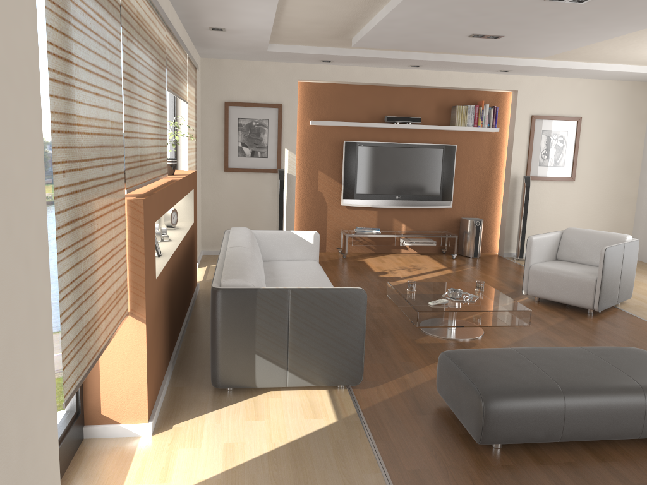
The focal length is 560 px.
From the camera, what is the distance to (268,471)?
2.57m

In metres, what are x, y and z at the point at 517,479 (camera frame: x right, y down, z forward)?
(0.89, 1.09, 2.57)

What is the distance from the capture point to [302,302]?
3.27 m

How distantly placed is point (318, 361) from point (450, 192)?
5111mm

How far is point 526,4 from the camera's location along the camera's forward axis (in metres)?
3.96

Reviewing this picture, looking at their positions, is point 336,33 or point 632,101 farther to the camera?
point 632,101

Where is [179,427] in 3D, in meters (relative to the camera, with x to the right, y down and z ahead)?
(-0.75, 0.97, 2.94)

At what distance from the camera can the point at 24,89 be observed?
1.48 m

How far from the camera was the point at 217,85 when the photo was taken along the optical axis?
7085 millimetres

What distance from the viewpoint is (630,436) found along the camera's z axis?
2.84m

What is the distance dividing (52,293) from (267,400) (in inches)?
54.5

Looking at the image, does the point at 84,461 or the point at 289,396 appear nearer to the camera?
the point at 84,461

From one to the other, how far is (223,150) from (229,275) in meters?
4.21

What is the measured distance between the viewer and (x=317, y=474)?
8.39 feet

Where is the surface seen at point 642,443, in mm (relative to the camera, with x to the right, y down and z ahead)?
(1672, 1052, 2939)

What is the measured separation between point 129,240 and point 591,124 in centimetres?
716

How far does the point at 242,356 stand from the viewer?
10.7 feet

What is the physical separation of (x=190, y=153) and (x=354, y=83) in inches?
110

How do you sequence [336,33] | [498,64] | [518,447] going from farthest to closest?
[498,64]
[336,33]
[518,447]

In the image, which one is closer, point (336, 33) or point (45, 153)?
point (45, 153)

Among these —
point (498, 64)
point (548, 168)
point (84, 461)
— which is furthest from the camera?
point (548, 168)

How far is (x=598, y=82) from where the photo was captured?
7746 mm

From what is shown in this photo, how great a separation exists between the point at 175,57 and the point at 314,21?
4.56ft
